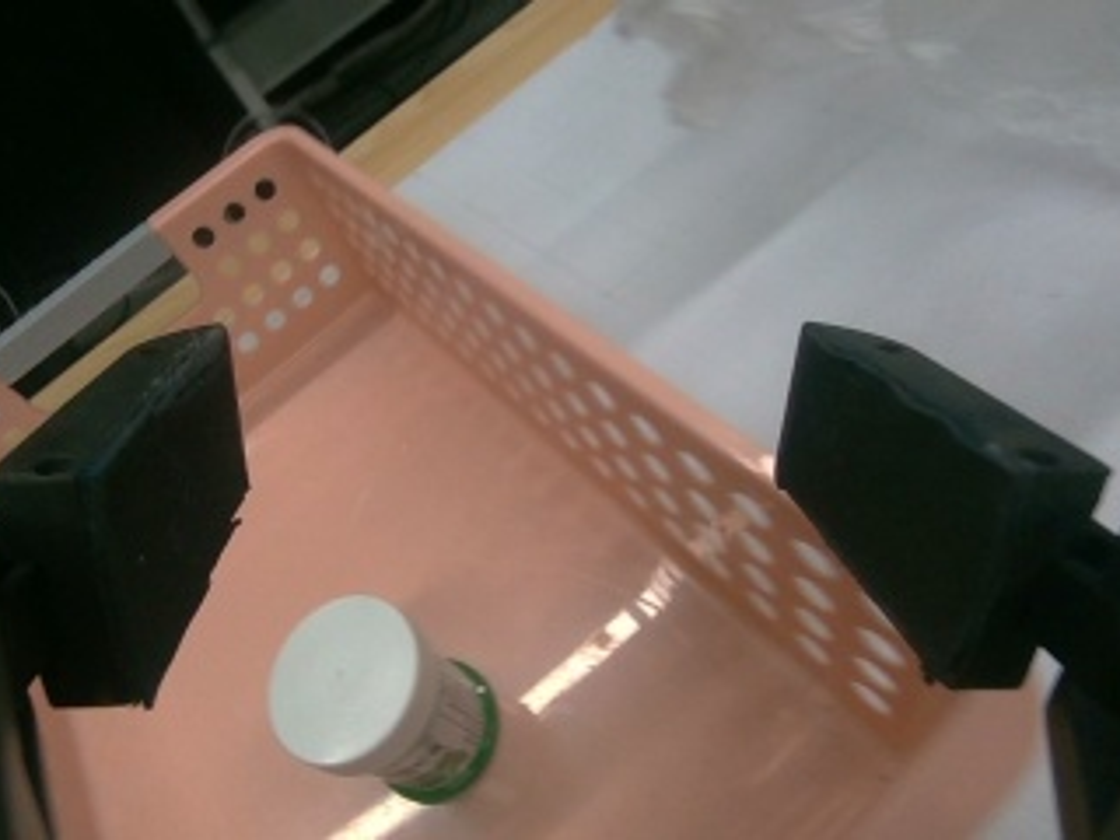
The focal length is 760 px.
Q1. Looking at the picture, what's the actual width of the white-lidded jar? Roughly is fine.
A1. 3 centimeters

